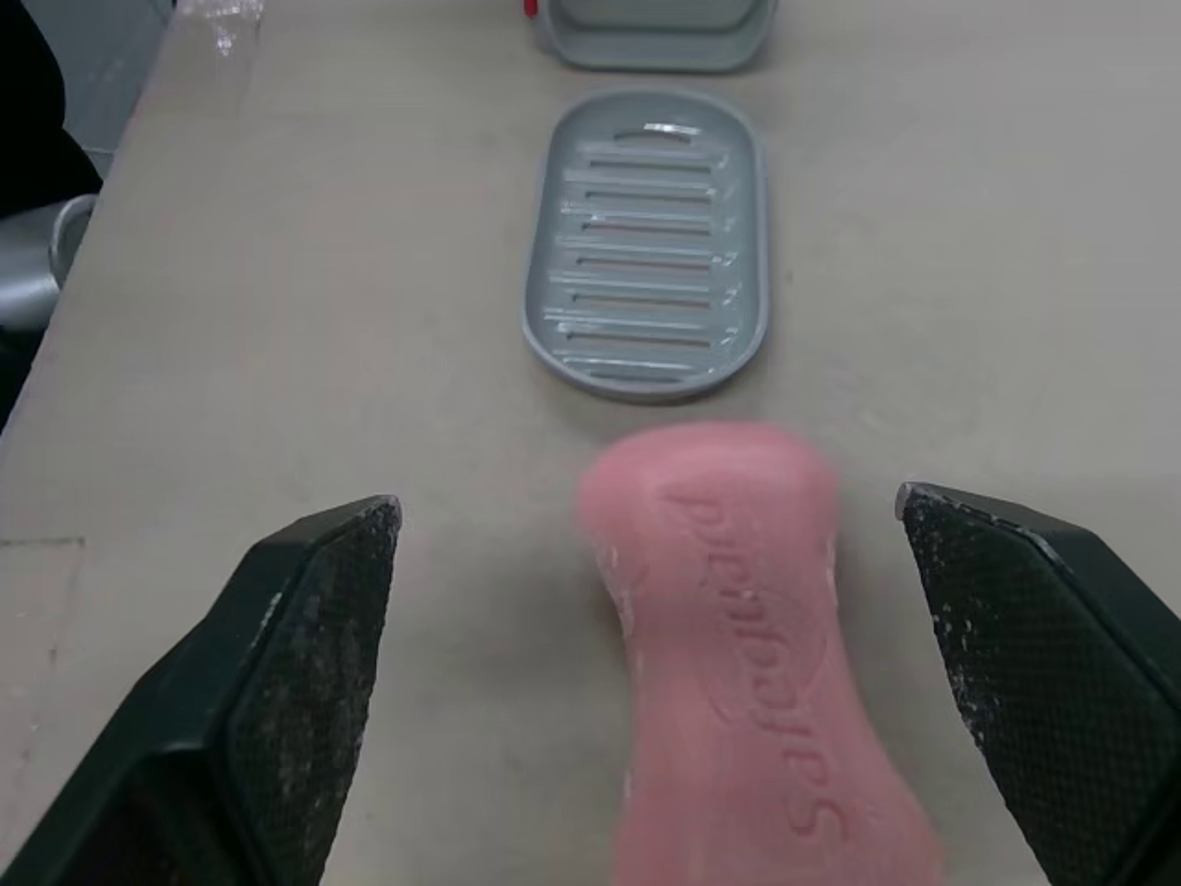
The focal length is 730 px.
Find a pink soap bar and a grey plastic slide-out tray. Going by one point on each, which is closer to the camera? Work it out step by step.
Pink soap bar: pixel (764, 783), depth ≈ 10.3 cm
Grey plastic slide-out tray: pixel (646, 287), depth ≈ 17.9 cm
Compare the depths: 10.3 < 17.9
Answer: pink soap bar
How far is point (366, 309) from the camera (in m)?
0.174
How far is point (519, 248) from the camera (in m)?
0.185
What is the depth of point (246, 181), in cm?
19.7
